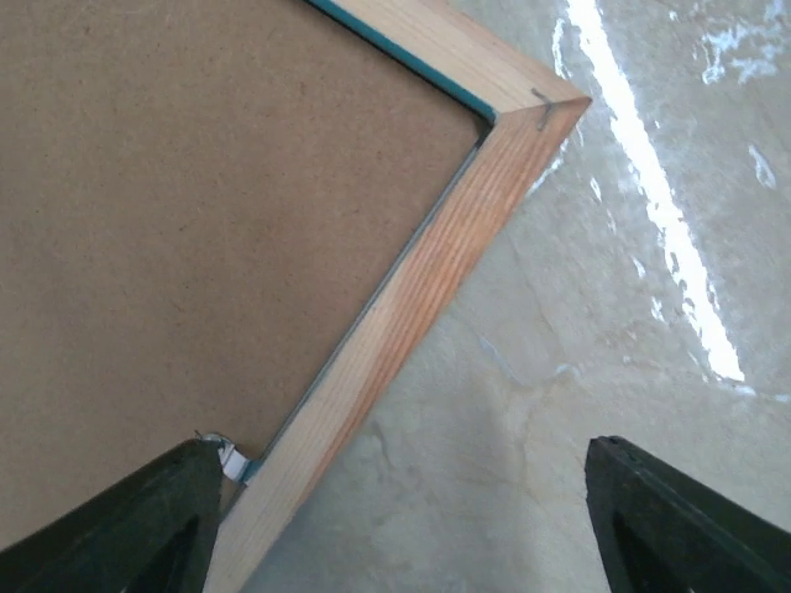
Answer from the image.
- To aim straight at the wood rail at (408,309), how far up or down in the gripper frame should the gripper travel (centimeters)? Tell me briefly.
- Roughly 1.2cm up.
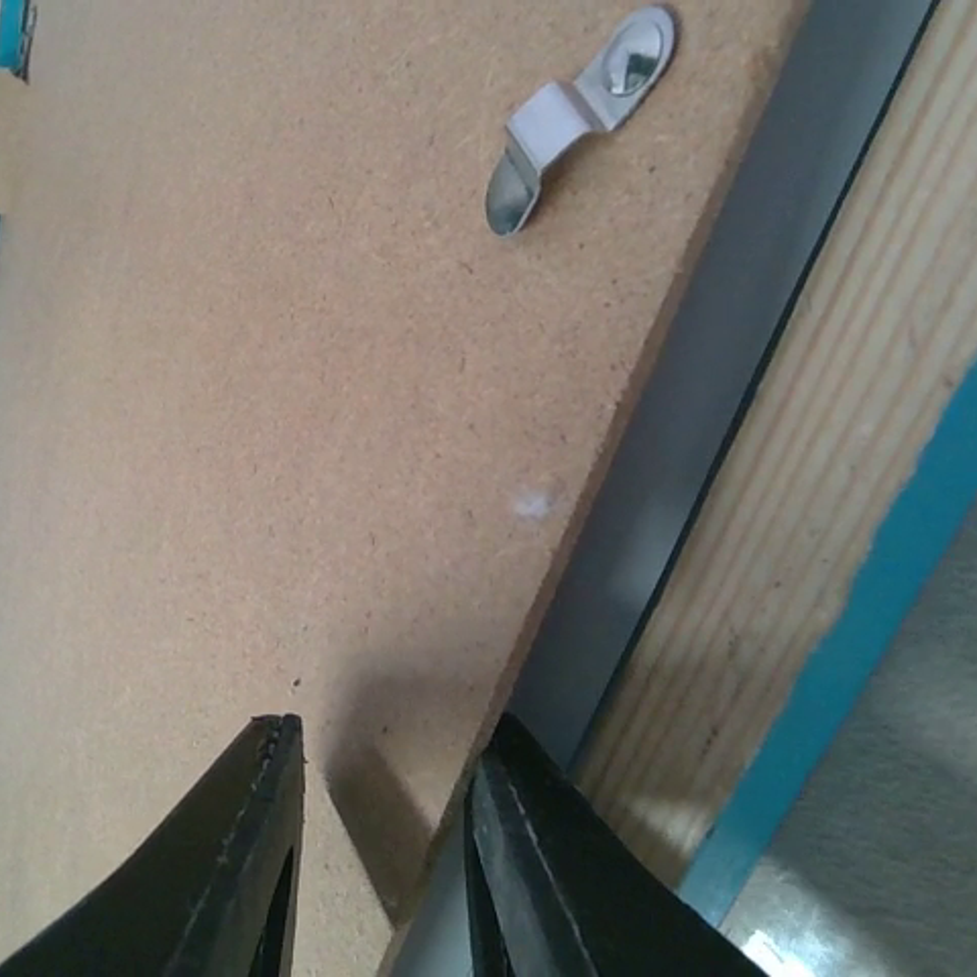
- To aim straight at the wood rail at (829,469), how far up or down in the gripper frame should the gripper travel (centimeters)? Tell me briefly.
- Roughly 3.6cm up.
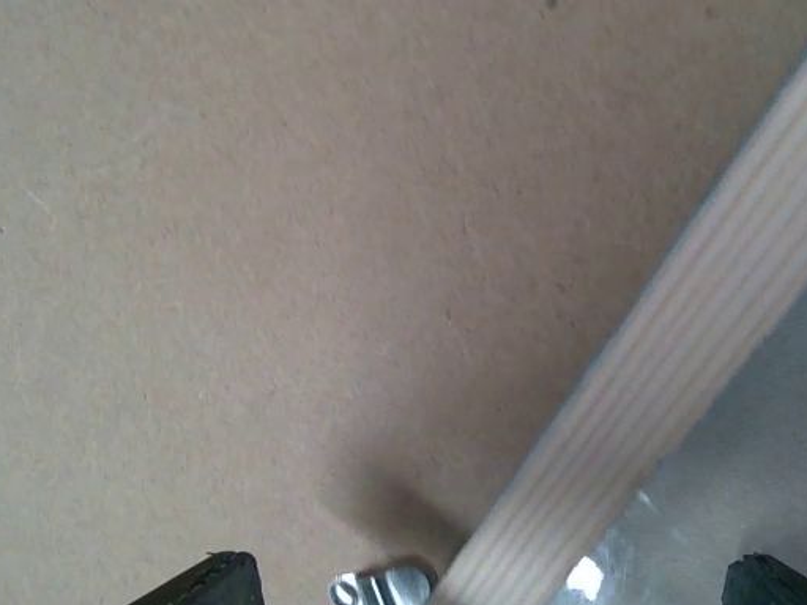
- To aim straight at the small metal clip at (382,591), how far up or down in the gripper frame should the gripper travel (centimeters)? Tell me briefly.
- Roughly 1.9cm down.
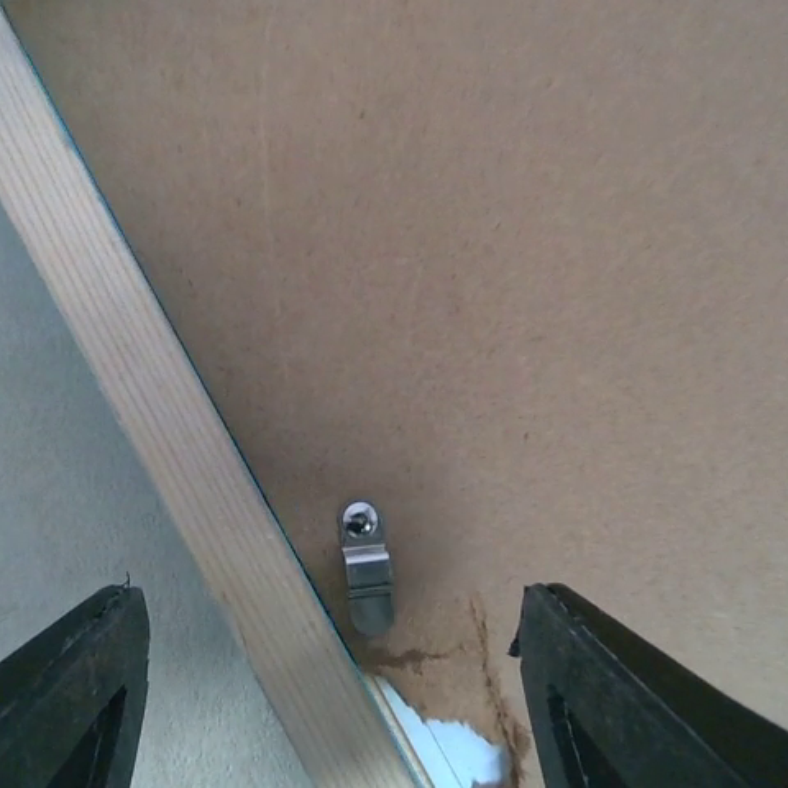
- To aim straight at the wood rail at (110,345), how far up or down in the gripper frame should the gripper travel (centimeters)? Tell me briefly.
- Roughly 3.4cm up.
